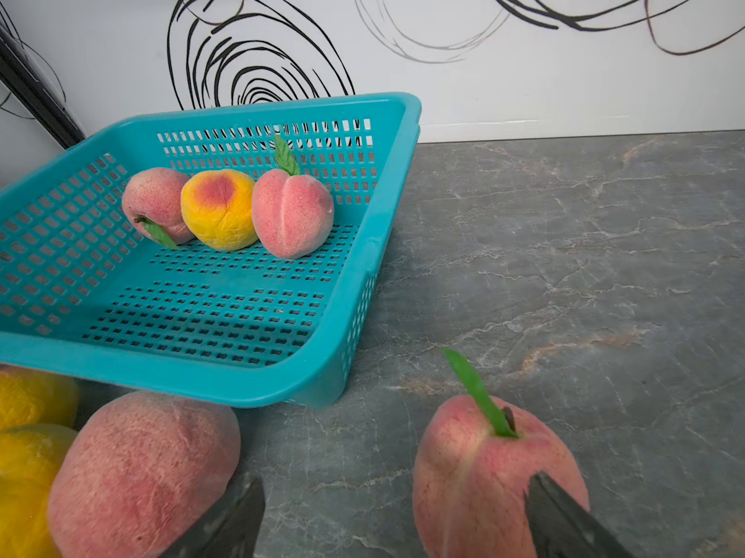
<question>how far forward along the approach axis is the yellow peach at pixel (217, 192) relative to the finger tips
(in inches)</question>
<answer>8.8 inches more.</answer>
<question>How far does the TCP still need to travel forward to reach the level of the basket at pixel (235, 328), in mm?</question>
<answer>Still 158 millimetres.</answer>
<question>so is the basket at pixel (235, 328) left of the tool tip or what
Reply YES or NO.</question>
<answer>YES.</answer>
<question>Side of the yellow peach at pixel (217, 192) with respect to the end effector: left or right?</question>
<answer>For the yellow peach at pixel (217, 192), it's left.</answer>
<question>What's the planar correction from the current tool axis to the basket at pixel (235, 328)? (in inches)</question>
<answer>The in-plane displacement from the gripper axis to the basket at pixel (235, 328) amounts to 5.4 inches left and 2.7 inches down.</answer>
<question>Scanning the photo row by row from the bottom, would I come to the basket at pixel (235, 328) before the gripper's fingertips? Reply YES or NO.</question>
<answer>NO.</answer>
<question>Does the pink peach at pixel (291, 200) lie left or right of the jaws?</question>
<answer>Confirmed: left.</answer>
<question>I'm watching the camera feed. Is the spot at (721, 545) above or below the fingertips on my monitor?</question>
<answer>In the image, the spot at (721, 545) is below the fingertips.</answer>
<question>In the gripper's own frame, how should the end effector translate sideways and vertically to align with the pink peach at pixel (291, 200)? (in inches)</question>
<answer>It's 3.5 inches left and 0.9 inches up in the gripper's frame.</answer>
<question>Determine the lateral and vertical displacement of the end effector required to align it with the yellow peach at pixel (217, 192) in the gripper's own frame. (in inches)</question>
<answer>Go 6.5 inches left and 1.0 inches up.</answer>
